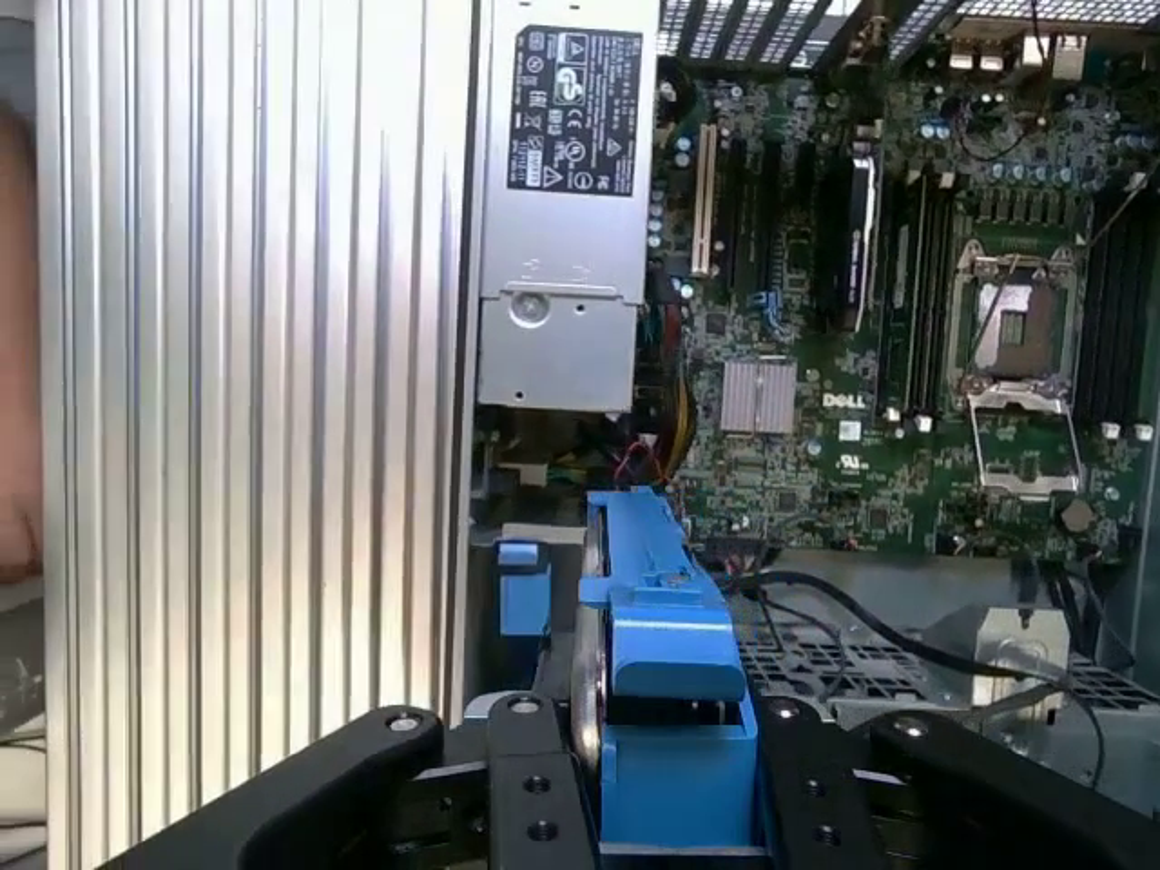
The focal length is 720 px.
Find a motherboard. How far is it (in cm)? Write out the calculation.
Position in the image: (945, 397)
Edges: (894, 552), (911, 81)
Size in the image = sqrt((911 - 894)**2 + (552 - 81)**2) = 471 px
Actual size ~ 29.1 cm
Distance = focal length * actual size / size in the image = 720 * 29.1 / 471 = 44.5 cm
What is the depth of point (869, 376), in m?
0.45
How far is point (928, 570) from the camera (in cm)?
46.5
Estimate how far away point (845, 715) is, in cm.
37.3
